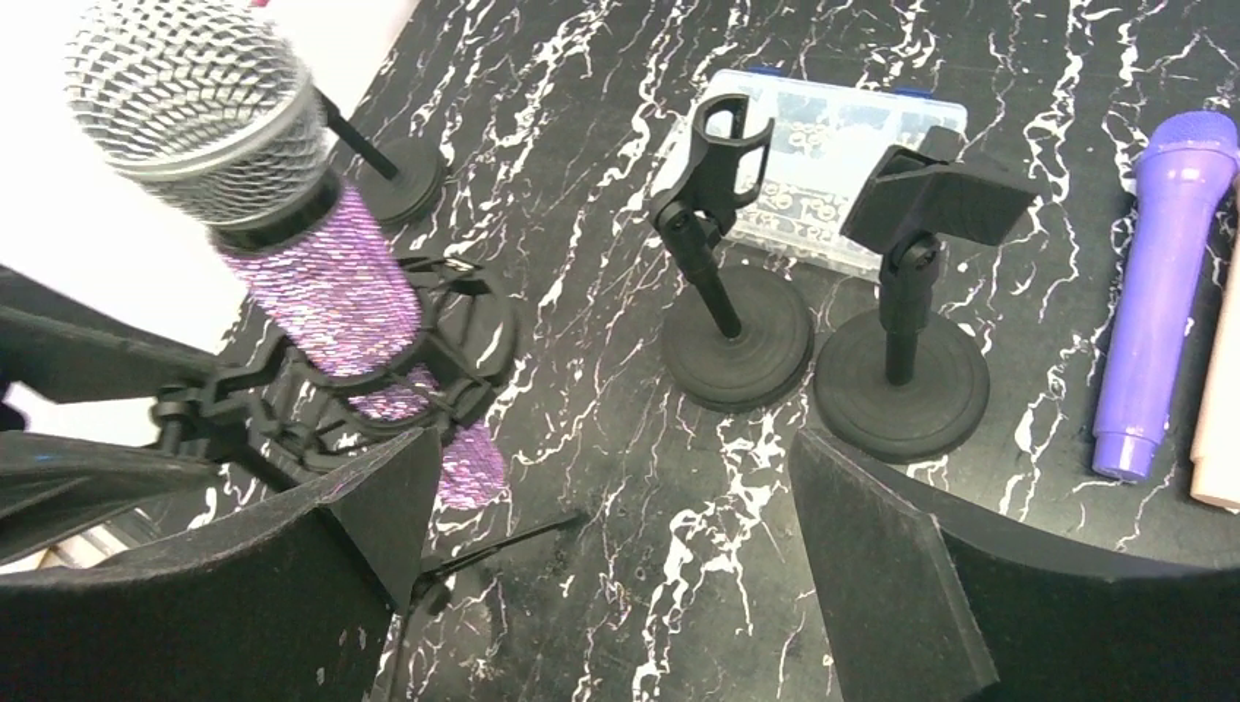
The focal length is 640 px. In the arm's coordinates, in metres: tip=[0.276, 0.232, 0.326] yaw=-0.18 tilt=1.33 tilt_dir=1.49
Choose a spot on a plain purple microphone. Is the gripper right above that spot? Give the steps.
Plain purple microphone: at (1191, 161)
Spot straight below the gripper: (785, 573)
Offset right in the picture ≈ 0.271 m
Offset up in the picture ≈ 0.217 m
Picture right, in the arm's axes = (cos(yaw), sin(yaw)) = (cos(-0.18), sin(-0.18)) = (0.984, -0.179)
Picture up, in the arm's axes = (-sin(yaw), cos(yaw)) = (0.179, 0.984)
Move = offset right × picture right + offset up × picture up = 0.271 × (0.984, -0.179) + 0.217 × (0.179, 0.984) = (0.306, 0.165) m
Goal = tip + move = (0.276, 0.232) + (0.306, 0.165) = (0.582, 0.397) m
Distance to move = √(0.306² + 0.165²) = 0.348 m
Lined up (within 0.02 m)? 0.348 ≥ 0.02, so no
